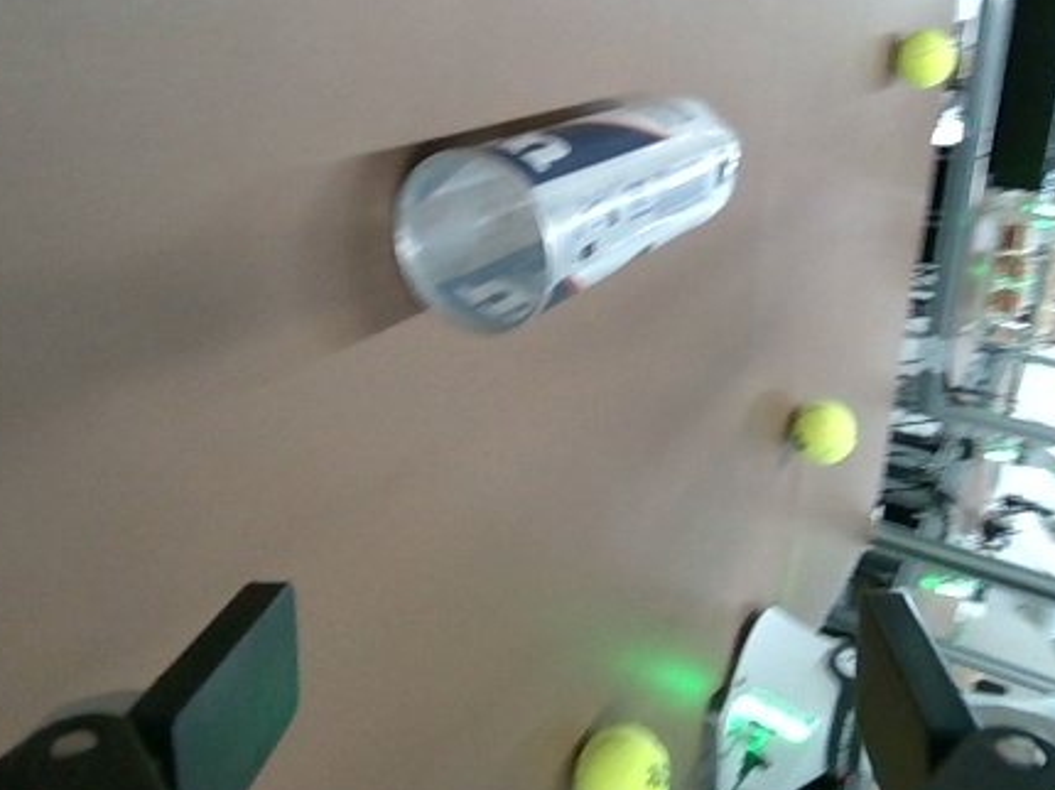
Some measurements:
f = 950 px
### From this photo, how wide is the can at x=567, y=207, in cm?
approximately 7.0 cm

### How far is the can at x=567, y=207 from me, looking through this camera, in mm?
approximately 381 mm

